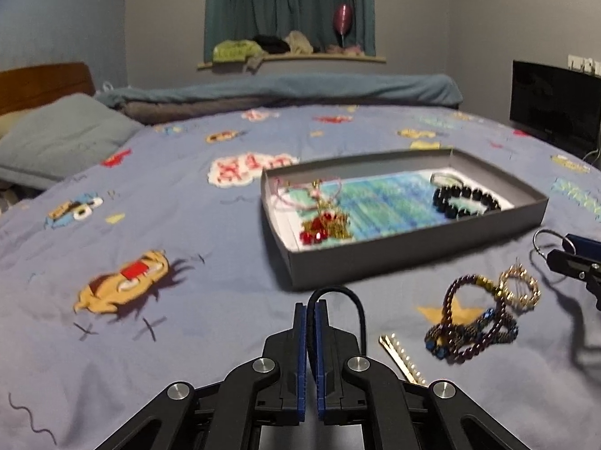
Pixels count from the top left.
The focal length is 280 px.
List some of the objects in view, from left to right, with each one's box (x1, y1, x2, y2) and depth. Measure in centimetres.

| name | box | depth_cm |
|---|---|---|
| gray box | [261, 148, 548, 290] | 18.1 |
| red gold jewelry | [275, 179, 352, 246] | 25.8 |
| black bead bracelet | [433, 185, 501, 219] | 29.0 |

